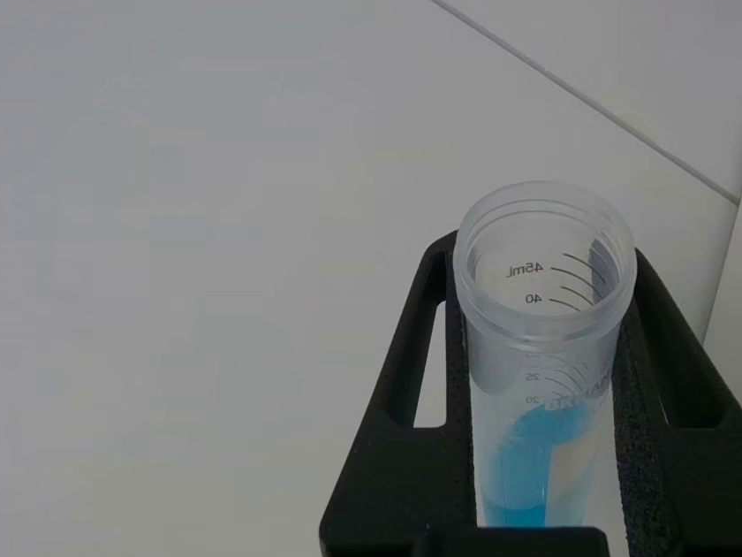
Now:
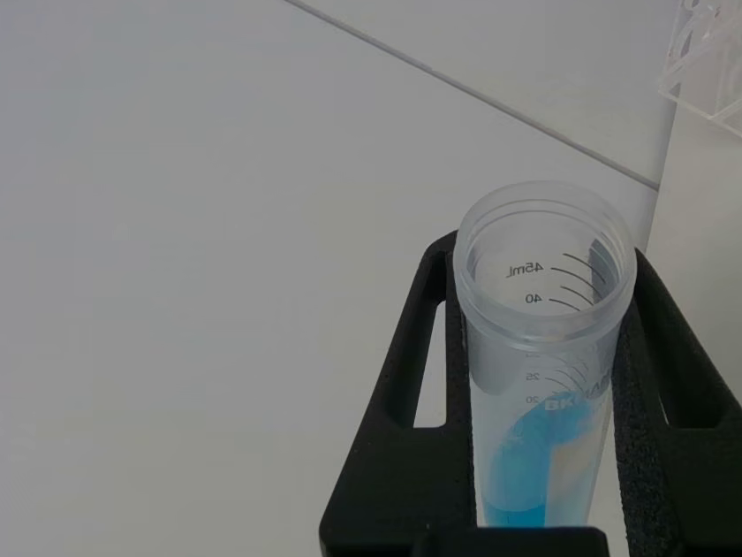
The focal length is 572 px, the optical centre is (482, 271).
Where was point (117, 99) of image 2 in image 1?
[244, 64]
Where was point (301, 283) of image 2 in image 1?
[403, 262]
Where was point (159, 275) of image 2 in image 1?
[272, 241]
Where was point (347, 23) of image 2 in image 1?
[461, 9]
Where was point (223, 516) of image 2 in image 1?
[317, 485]
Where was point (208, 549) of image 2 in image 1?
[303, 515]
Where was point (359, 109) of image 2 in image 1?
[467, 95]
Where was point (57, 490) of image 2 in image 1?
[167, 443]
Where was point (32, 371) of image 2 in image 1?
[150, 325]
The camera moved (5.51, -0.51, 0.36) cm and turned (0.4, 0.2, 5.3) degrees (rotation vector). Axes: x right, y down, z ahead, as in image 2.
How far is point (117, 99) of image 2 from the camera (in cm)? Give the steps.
In image 1: (244, 64)
Lens distortion: small
Without the rotation = (244, 64) rotated by (-0.4, -0.2, -5.3) degrees = (224, 91)
Shift in x = 224 - 117 = 107 px
Pixels from centre = 224 - 482 = -258 px
Depth = (focal length * move right - pixels from centre * move ahead) / shift = (572 * 5.51 - (-258) * 0.36) / 107 = (3151.72 - (-92.88)) / 107 = 3244.6 / 107 = 30.3 cm
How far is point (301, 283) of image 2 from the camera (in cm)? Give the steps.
In image 1: (403, 262)
Lens distortion: small
Without the rotation = (403, 262) rotated by (-0.4, -0.2, -5.3) degrees = (401, 273)
Shift in x = 401 - 301 = 100 px
Pixels from centre = 401 - 482 = -81 px
Depth = (focal length * move right - pixels from centre * move ahead) / shift = (572 * 5.51 - (-81) * 0.36) / 100 = (3151.72 - (-29.16)) / 100 = 3180.88 / 100 = 31.8 cm
